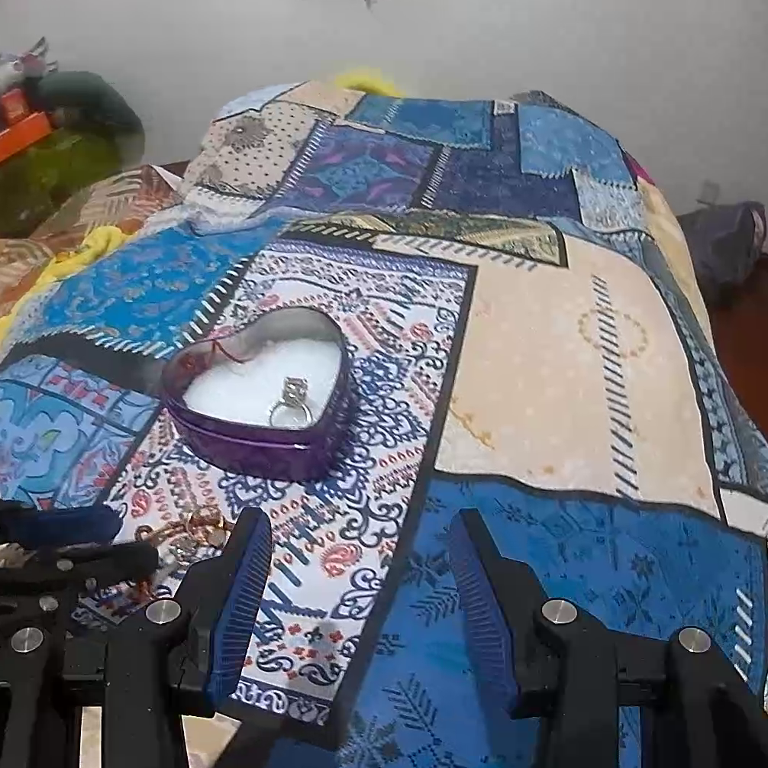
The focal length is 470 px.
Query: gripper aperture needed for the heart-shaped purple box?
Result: The heart-shaped purple box: about 9.2 centimetres.
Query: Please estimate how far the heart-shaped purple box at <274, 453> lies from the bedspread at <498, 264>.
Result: It's about 24.7 centimetres.
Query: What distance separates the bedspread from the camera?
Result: Roughly 35.2 centimetres from the viewpoint.
